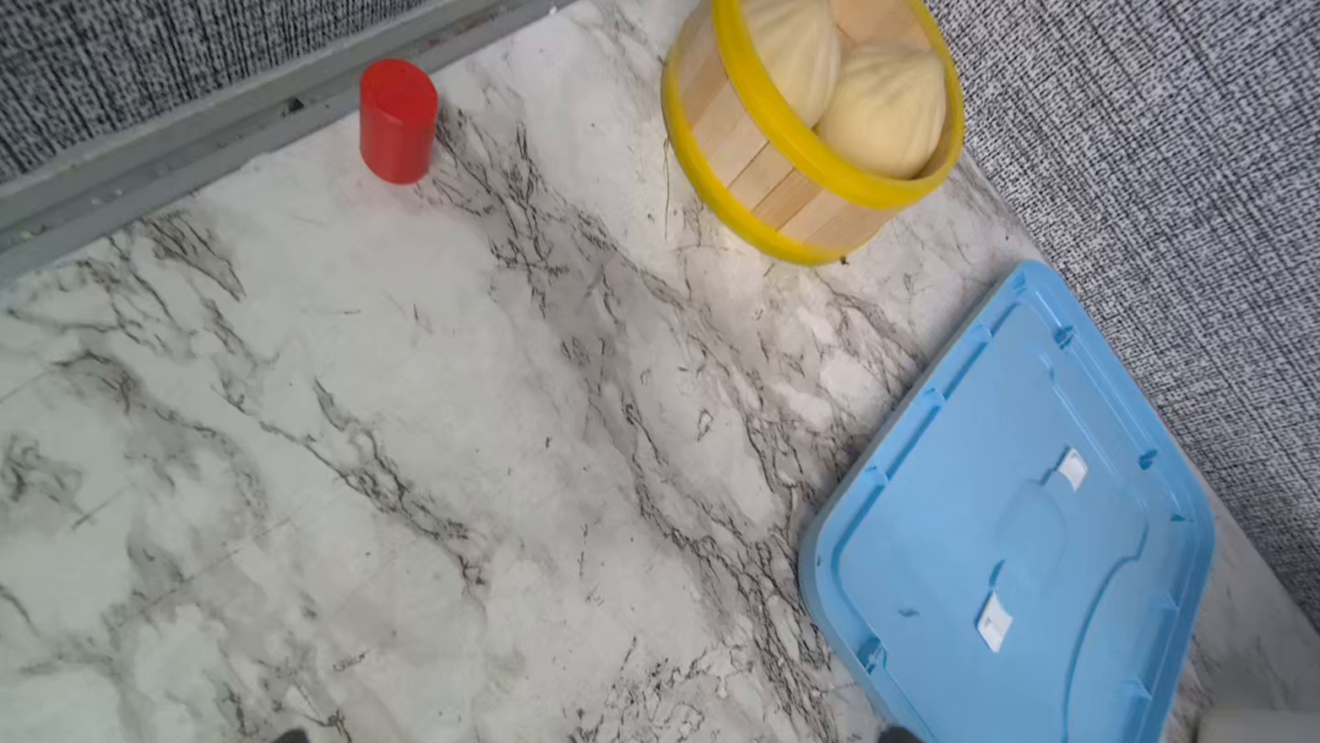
**Suppose the lens is sharp at the distance of the red cup near (394, 90). Is the blue lid near (1008, 547) blurry from being in front of the focus or behind the focus?**
behind the focus

**With the camera looking straight north, which compass direction, west or east, leads from the blue lid near (1008, 547) toward the red cup near (394, 90)?**
west

**Tap the blue lid near (1008, 547) on its left side, camera view. Does the blue lid near (1008, 547) end up closer or farther, relative to the red cup near (394, 90)?**
farther

**If a waterline drawn on the image rose steadily from its bottom edge, which of the red cup near (394, 90) or the blue lid near (1008, 547) would it reach first?**
the blue lid

